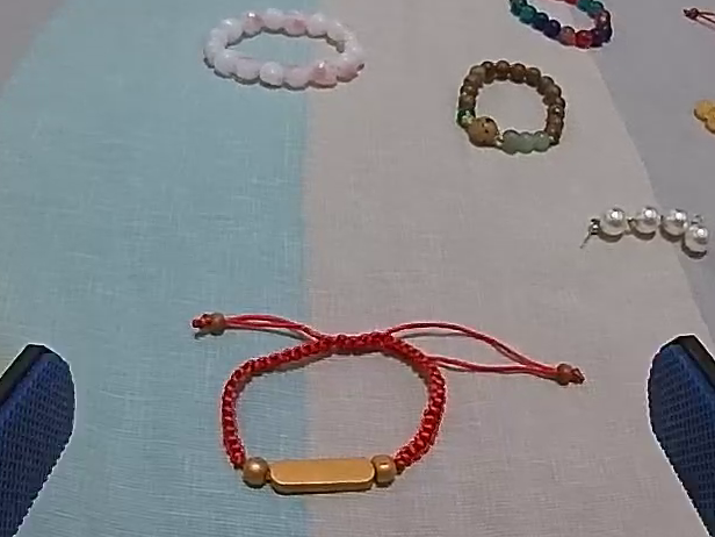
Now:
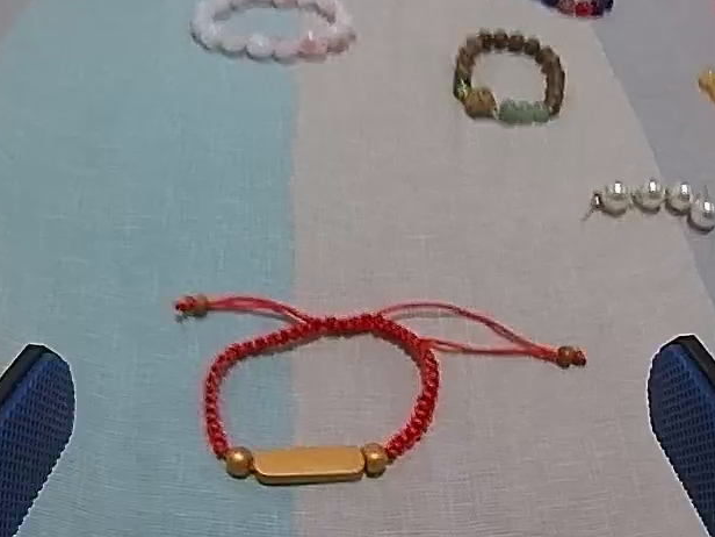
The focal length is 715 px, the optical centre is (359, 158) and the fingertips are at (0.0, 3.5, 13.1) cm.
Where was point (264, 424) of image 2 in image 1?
[278, 436]
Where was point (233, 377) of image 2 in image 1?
[249, 391]
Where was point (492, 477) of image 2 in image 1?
[501, 479]
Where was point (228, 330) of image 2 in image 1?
[244, 347]
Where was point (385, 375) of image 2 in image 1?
[393, 391]
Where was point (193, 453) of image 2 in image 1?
[205, 455]
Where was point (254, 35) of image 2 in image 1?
[267, 63]
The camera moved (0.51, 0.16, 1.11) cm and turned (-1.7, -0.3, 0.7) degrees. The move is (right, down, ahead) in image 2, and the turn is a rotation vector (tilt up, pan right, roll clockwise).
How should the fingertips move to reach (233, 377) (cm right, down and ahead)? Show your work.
In image 1: (249, 391)
Lens distortion: small
Corrected for the turn = (249, 391) rotated by (1.7, 0.3, -0.7) degrees = (257, 369)
Shift in x = 257 - 233 = 24 px
Pixels from centre = 257 - 359 = -102 px
Depth = (focal length · move right - pixels from centre · move ahead) / shift = (715 · 0.51 - (-102) · 1.11) / 24 = (364.65 - (-113.22)) / 24 = 477.87 / 24 = 19.9 cm
Right of the camera ≈ -3.6 cm
Down from the camera ≈ 6.4 cm
Offset = (right, down, depth) - fingertips = (-3.6, 6.4, 19.9) - (0.0, 3.5, 13.1) = (-3.6, 2.9, 6.8) cm
Would closing now pinch that exact spot? no
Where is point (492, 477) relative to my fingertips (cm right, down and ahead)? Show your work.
In image 1: (501, 479)
Lens distortion: too large to triangulate
Depth by eye ≈ 18.2 cm
Right of the camera ≈ 3.7 cm
Down from the camera ≈ 8.8 cm
Offset = (right, down, depth) - fingertips = (3.7, 8.8, 18.2) - (0.0, 3.5, 13.1) = (3.7, 5.3, 5.1) cm
Would closing now pinch that exact spot? no
